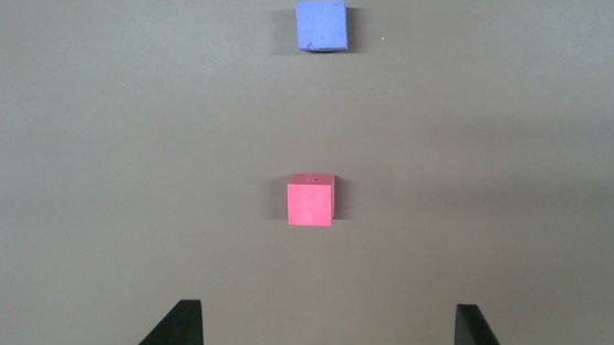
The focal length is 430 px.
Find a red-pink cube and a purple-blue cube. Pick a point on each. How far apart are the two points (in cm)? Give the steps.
Red-pink cube: pixel (310, 191), depth ≈ 58.5 cm
Purple-blue cube: pixel (322, 29), depth ≈ 53.8 cm
Difference across the image ≈ 20.8 cm
Depth difference = 58.5 - 53.8 = 4.7 cm
Straight-line distance = √(difference across the image² + depth difference²) = √(20.8² + 4.7²) = 21.3 cm
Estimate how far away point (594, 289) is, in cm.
66.8
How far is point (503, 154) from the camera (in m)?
0.627
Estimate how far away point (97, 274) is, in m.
0.679
